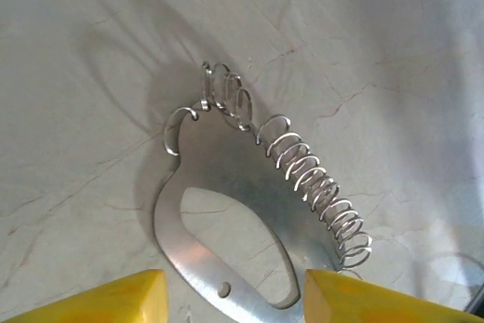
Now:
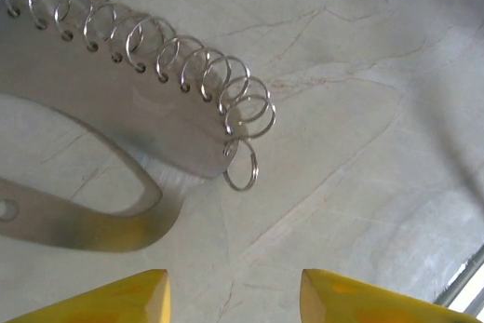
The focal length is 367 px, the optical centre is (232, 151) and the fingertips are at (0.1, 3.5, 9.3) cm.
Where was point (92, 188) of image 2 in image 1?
[267, 283]
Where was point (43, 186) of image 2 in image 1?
[244, 276]
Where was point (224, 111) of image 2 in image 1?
[341, 247]
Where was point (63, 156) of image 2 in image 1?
[259, 257]
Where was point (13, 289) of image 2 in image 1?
out of view
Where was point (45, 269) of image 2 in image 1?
out of view
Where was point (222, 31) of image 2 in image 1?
[348, 192]
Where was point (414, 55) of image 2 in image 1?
[420, 231]
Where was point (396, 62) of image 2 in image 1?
[412, 234]
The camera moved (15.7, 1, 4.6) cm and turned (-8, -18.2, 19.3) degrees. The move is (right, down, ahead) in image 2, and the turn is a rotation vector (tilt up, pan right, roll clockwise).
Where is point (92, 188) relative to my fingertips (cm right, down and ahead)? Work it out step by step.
In image 1: (267, 283)
Lens distortion: small
Corrected for the turn = (267, 283) rotated by (8, 18.2, -19.3) degrees = (424, 198)
Parallax in x = 424 − 92 = 332 px
Pixels from centre = 424 − 232 = 192 px
Depth = (focal length × move right − pixels from centre × move ahead) ÷ parallax = (367 × 15.7 − 192 × 4.6) ÷ 332 = (5761.9 − 883.2) ÷ 332 = 4878.7 ÷ 332 = 14.7 cm
Right of the camera = (x − centre x) × depth ÷ focal length = (92 − 232) × 14.7 ÷ 367 = -5.6 cm
Down from the camera = (y − centre y) × depth ÷ focal length = (188 − 151) × 14.7 ÷ 367 = 1.5 cm
From the fingertips = (right, down, depth) − fingertips = (-5.6, 1.5, 14.7) − (0.1, 3.5, 9.3) = (-5.7, -2.0, 5.4) cm
If I closed now, would that point be between the fingertips? no
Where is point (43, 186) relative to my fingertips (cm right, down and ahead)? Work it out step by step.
In image 1: (244, 276)
Lens distortion: small
Corrected for the turn = (244, 276) rotated by (8, 18.2, -19.3) degrees = (396, 198)
Parallax in x = 396 − 43 = 353 px
Pixels from centre = 396 − 232 = 164 px
Depth = (focal length × move right − pixels from centre × move ahead) ÷ parallax = (367 × 15.7 − 164 × 4.6) ÷ 353 = (5761.9 − 754.4) ÷ 353 = 5007.5 ÷ 353 = 14.2 cm
Right of the camera = (x − centre x) × depth ÷ focal length = (43 − 232) × 14.2 ÷ 367 = -7.3 cm
Down from the camera = (y − centre y) × depth ÷ focal length = (186 − 151) × 14.2 ÷ 367 = 1.4 cm
From the fingertips = (right, down, depth) − fingertips = (-7.3, 1.4, 14.2) − (0.1, 3.5, 9.3) = (-7.4, -2.1, 4.9) cm
If I closed now, would that point be between the fingertips? no
